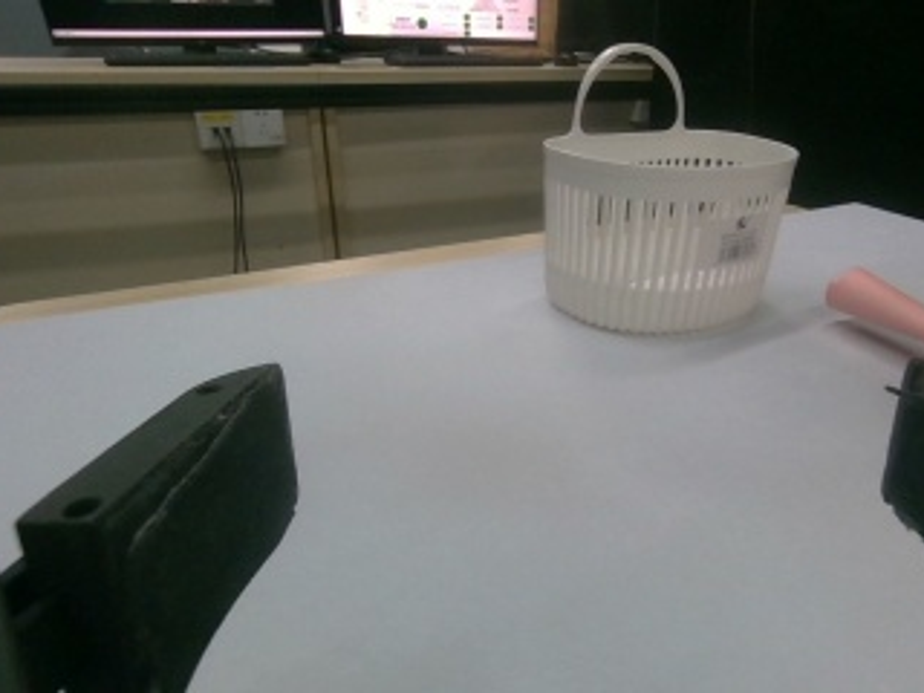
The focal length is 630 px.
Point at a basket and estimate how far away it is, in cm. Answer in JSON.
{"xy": [665, 223], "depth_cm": 33.7}
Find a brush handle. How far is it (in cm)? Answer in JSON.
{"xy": [911, 316], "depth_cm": 34.8}
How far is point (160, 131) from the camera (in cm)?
122.9
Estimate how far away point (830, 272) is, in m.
0.476
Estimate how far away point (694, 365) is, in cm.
34.3
